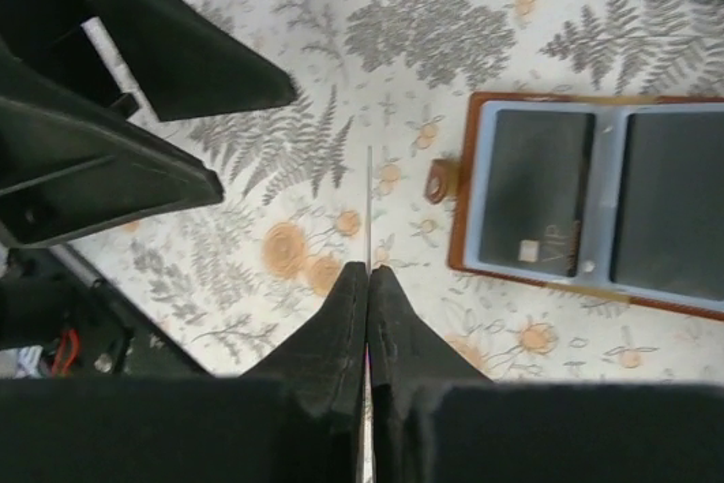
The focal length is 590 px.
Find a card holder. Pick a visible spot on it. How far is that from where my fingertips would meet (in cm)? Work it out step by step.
Where the fingertips would meet: pixel (370, 273), depth ≈ 14.9 cm
Card holder: pixel (619, 190), depth ≈ 29.4 cm
Forward = object depth − fingertip depth = 29.4 − 14.9 = 14.5 cm
Right of the fingertips ≈ 12.4 cm
Down from the fingertips ≈ -2.3 cm
Straight-line distance = √(forward² + right² + down²) = √(14.5² + 12.4² + (-2.3)²) = 19.2 cm
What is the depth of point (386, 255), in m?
0.373
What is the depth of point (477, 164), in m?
0.331
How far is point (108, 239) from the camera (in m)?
0.521
